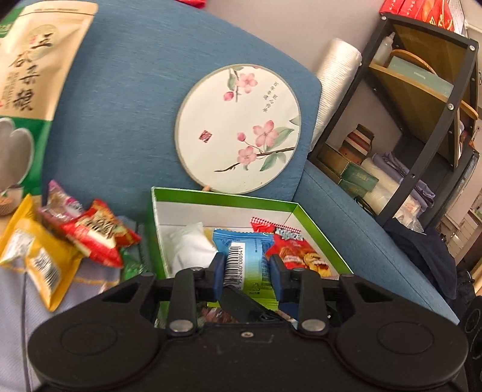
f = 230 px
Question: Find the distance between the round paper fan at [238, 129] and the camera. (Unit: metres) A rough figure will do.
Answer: around 0.31 m

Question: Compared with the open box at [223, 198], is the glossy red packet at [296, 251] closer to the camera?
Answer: yes

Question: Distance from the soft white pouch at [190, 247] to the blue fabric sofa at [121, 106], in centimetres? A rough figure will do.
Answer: around 20 cm

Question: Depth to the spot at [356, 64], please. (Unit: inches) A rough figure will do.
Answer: around 16 in

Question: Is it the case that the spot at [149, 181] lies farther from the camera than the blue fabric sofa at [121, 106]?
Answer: yes

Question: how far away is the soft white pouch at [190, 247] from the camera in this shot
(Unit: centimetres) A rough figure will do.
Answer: around 24 cm

